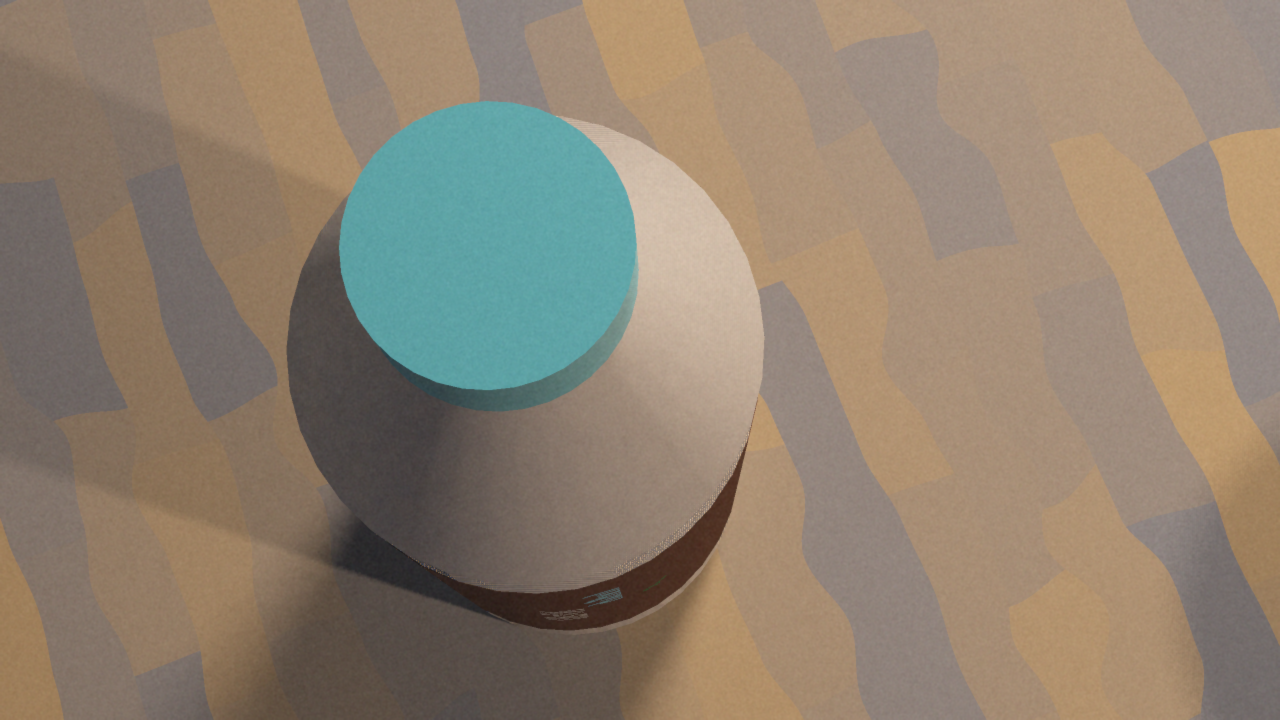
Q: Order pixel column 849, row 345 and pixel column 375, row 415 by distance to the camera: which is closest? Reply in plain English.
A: Looks like pixel column 375, row 415.
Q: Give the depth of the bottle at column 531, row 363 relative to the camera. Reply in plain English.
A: Roughly 20 centimeters.
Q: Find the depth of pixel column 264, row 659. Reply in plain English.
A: Maybe 36 centimeters.
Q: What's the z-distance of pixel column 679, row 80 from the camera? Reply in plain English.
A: Pixel column 679, row 80 sits about 38 centimeters away.
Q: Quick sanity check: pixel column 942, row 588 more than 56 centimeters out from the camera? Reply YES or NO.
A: NO
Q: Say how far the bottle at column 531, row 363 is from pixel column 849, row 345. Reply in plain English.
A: 18 centimeters or so.
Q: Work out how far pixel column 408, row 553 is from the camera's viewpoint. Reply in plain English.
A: About 24 centimeters.
